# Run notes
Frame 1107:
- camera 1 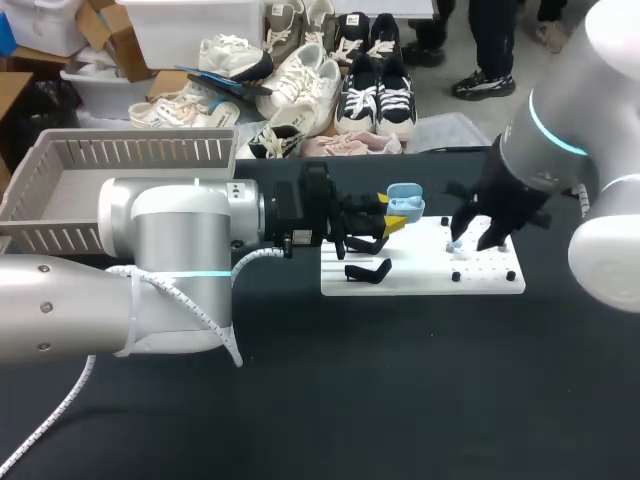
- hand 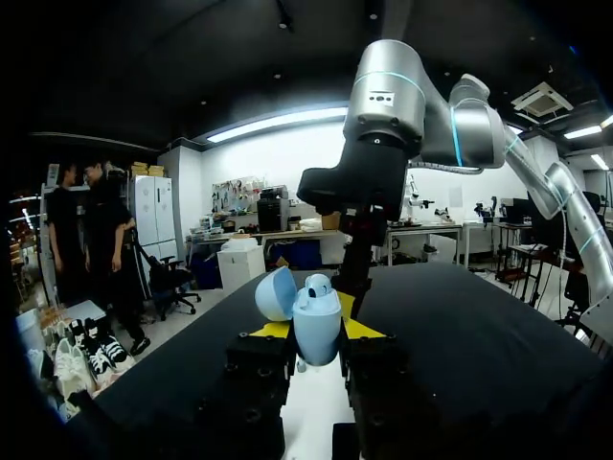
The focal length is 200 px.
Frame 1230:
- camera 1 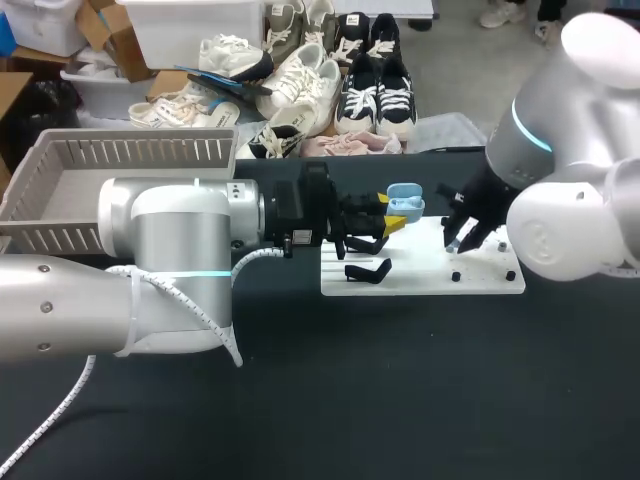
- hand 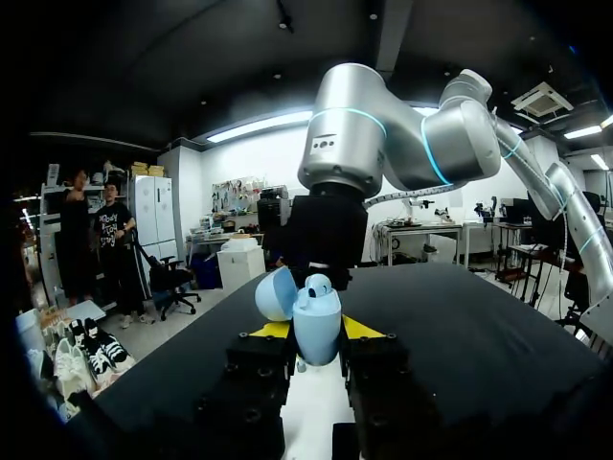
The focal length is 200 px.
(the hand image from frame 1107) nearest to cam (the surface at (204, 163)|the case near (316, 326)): case near (316, 326)
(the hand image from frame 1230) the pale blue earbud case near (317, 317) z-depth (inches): 3.4
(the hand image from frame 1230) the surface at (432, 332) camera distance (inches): 10.4
